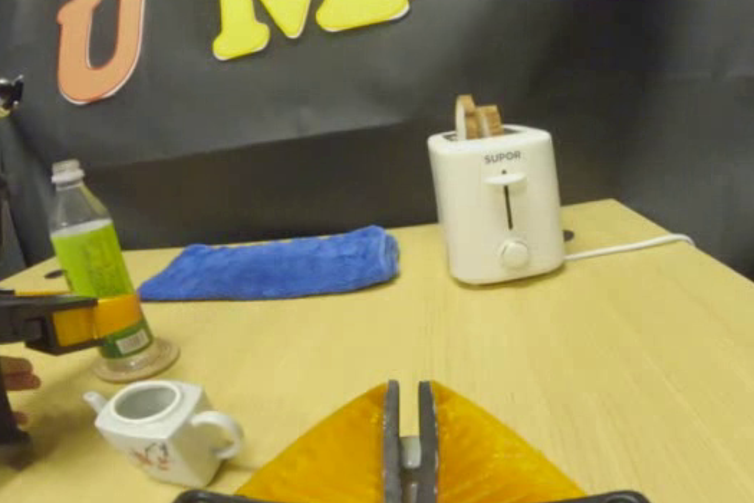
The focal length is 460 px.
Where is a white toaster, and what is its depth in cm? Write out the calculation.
Pixel: (491, 171)
Endpoints: (439, 211), (557, 196)
Size in pixels = √((557 − 439)² + (211 − 196)²) = 119 px
Real size ≈ 12.1 cm
Distance from the camera = focal length × real size / size in pixels = 460 × 12.1 / 119 = 46.8 cm
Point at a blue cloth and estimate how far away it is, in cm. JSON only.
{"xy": [287, 269], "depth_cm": 55.5}
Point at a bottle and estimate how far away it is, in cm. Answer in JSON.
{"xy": [134, 355], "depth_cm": 32.4}
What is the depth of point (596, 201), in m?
0.681
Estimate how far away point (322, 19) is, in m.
0.673
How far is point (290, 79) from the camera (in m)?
0.696
